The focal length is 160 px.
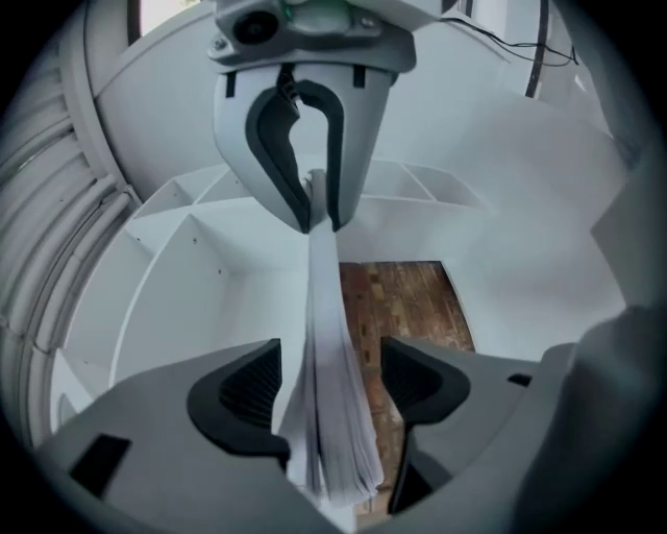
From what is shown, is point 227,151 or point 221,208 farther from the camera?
point 221,208

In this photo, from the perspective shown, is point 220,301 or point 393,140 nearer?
point 220,301

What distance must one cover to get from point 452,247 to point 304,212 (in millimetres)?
552

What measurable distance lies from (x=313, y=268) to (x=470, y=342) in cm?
65.3

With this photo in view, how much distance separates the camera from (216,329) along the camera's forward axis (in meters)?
0.35

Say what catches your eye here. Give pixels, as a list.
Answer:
- page block (331, 396)

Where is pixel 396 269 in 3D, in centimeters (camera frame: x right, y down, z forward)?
(25.5, 1.6, 58.7)

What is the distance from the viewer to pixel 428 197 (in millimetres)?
343

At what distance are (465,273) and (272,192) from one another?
57.8 centimetres

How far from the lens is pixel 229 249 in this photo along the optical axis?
1.223ft

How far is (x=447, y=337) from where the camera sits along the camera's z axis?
1.416 ft

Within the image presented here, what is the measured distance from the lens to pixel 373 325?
1.498 feet

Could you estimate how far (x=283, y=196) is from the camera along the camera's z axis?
0.328 ft

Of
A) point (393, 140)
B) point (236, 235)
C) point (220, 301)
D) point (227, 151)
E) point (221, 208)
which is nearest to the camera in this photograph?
point (227, 151)

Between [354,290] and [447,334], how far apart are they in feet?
1.19

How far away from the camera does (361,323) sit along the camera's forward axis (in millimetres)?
458

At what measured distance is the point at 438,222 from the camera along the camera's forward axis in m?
0.36

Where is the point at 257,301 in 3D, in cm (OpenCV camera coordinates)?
(-20.3, 10.1, 40.7)
